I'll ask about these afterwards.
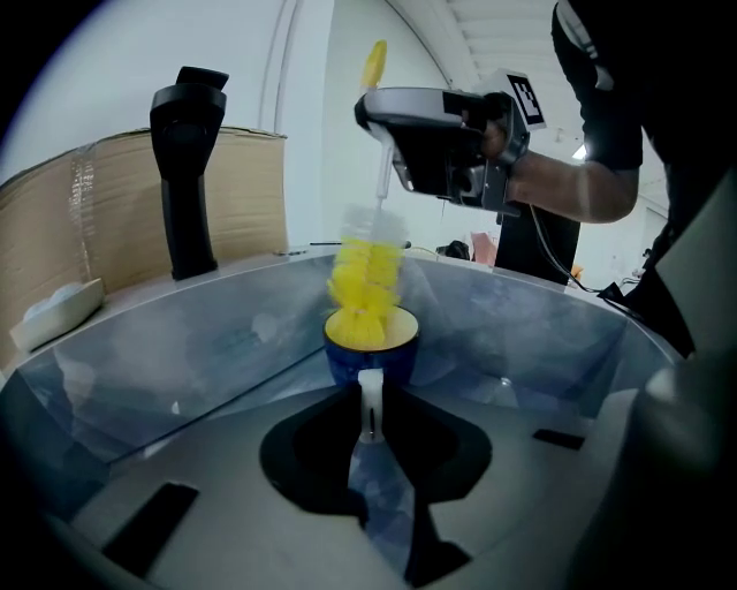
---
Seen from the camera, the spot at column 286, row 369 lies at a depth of 19.9 centimeters.
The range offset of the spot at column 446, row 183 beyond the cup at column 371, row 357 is 5.8 centimeters.
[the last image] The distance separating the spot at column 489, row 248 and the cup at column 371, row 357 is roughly 289.1 centimeters.
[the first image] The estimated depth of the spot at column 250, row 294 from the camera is 14.6 centimeters.
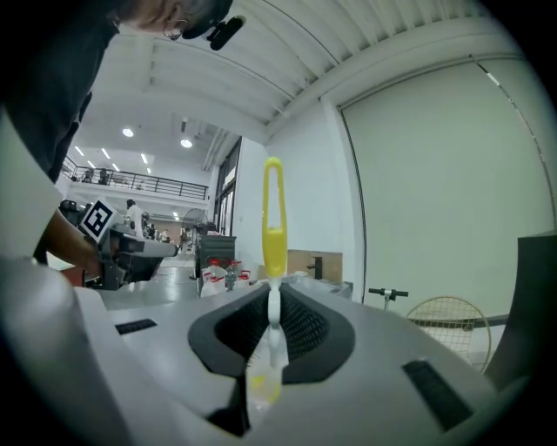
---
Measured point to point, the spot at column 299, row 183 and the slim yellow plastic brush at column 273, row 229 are 135.6 centimeters apart.
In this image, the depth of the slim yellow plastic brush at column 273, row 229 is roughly 9.8 centimeters.
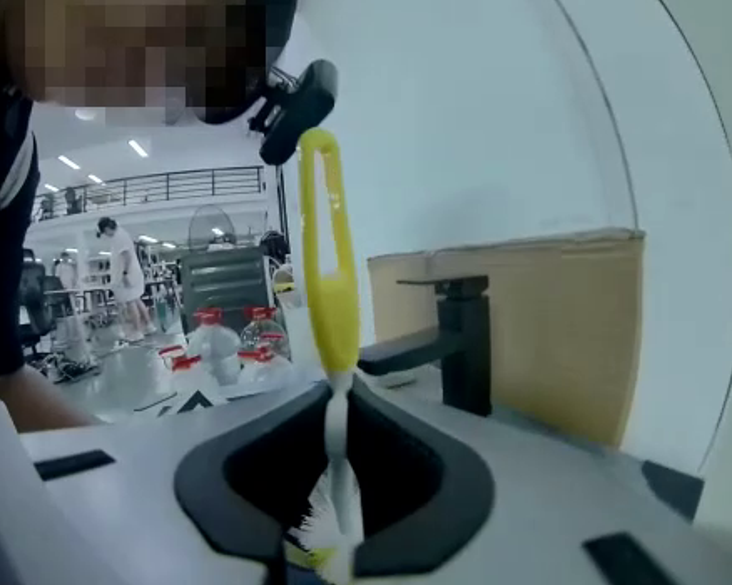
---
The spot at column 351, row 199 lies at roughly 81.3 centimeters from the camera.
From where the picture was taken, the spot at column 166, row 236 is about 536.7 centimeters away.
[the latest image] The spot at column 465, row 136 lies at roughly 34.6 centimeters from the camera.
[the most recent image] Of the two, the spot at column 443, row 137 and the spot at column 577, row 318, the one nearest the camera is the spot at column 577, row 318.
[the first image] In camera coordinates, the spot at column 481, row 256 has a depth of 228.1 centimeters.
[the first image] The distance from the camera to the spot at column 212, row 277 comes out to 12.5 centimeters.
